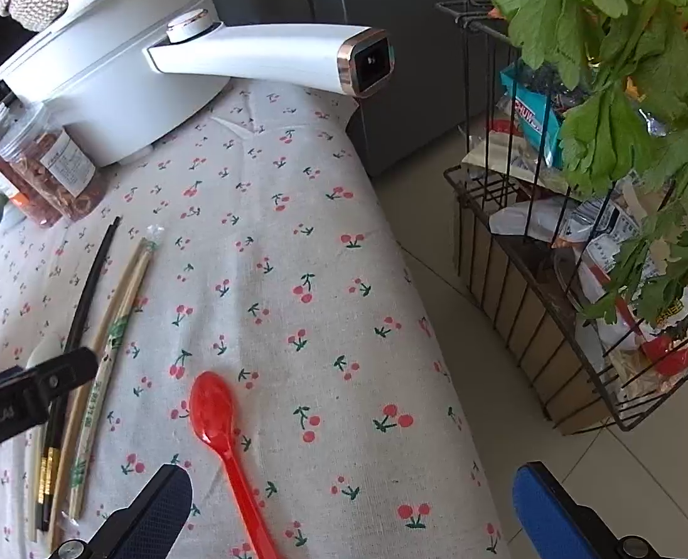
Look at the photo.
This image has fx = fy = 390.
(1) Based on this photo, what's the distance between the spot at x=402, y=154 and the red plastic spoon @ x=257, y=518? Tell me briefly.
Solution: Roughly 63.1 cm in a straight line.
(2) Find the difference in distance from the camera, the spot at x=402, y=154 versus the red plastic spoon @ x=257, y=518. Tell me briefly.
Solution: It's 51.6 cm farther away.
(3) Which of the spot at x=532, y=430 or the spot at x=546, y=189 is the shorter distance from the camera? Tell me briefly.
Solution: The spot at x=546, y=189 is nearer the lens.
